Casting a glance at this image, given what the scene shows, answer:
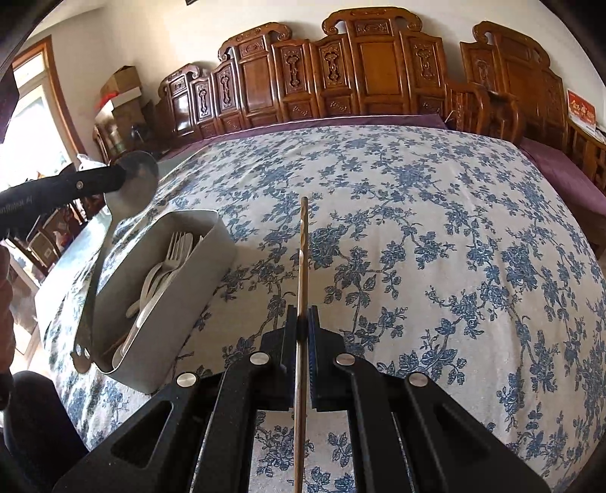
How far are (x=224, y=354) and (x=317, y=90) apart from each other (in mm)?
1290

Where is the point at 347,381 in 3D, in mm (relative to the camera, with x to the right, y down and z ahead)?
(16, 43, 71)

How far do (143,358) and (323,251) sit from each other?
203mm

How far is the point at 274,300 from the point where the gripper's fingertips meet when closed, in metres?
0.089

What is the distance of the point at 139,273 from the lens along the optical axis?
0.252 m

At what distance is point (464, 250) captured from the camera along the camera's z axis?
0.659 feet

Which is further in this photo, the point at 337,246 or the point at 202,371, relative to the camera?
the point at 337,246

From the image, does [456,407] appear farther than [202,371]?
No

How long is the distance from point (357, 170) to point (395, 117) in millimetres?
832

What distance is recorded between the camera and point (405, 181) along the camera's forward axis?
12.06 inches

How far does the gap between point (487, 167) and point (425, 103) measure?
84.7 cm

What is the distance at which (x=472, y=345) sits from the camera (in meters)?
0.138

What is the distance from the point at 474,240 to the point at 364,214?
0.137 m

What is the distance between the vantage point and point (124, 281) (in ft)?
0.753

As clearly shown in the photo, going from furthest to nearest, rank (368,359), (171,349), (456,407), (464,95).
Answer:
(464,95)
(171,349)
(368,359)
(456,407)

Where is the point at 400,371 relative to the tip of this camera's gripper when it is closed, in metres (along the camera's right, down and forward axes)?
(0.070, 0.047, 0.014)

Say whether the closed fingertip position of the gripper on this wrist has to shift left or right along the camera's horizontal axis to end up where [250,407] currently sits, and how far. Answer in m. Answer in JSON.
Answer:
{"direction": "left", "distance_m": 0.017}

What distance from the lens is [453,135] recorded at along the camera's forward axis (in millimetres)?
417

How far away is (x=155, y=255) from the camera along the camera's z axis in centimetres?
27.4

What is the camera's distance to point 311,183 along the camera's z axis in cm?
35.0

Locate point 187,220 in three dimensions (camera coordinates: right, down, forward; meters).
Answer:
(-0.151, -0.047, 0.280)

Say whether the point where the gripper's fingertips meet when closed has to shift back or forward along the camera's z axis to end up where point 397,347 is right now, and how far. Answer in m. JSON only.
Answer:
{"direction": "forward", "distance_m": 0.028}

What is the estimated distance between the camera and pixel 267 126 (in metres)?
1.190

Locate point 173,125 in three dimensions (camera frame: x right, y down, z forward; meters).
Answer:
(-1.042, -1.058, 1.469)

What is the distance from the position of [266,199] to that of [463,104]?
0.814 meters

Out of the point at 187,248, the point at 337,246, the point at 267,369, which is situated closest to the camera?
the point at 267,369

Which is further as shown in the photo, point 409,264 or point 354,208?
point 354,208
